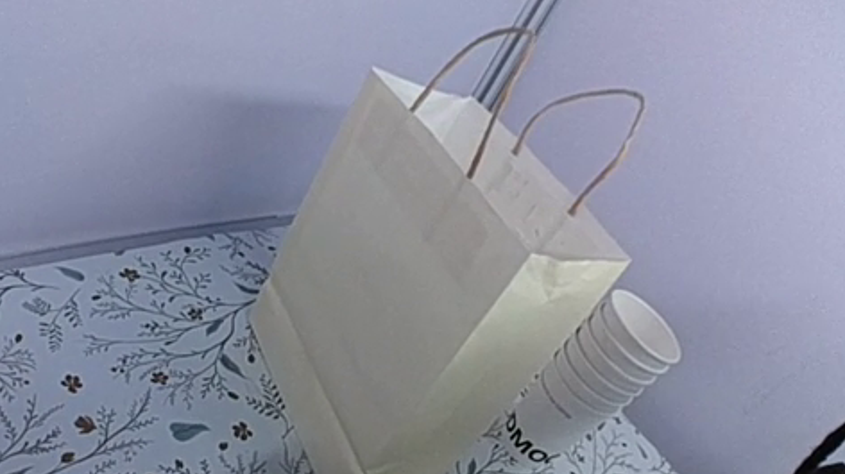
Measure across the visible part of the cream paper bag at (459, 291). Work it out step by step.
True size ~ 22.0 cm
Edges: (321, 172), (543, 363)
Apparent size = sqrt((543 - 321)**2 + (363 - 172)**2) = 293 px
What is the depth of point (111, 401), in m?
0.44
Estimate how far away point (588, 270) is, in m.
0.34
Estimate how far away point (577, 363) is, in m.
0.53
